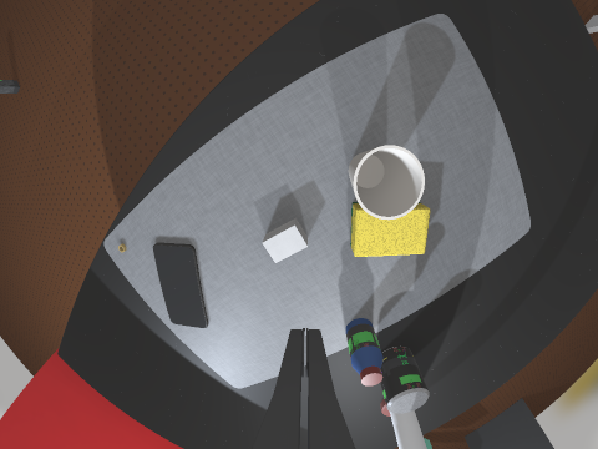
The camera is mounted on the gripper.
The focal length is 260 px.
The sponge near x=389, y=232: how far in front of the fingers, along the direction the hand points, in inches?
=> 7.4 inches
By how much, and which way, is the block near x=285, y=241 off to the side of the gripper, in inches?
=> 1.1 inches to the left
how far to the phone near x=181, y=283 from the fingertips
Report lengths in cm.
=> 31.2 centimeters
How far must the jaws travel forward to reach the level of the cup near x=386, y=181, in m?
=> 0.206 meters
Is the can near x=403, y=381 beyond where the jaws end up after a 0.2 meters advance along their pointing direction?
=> no
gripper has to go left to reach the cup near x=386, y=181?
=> no
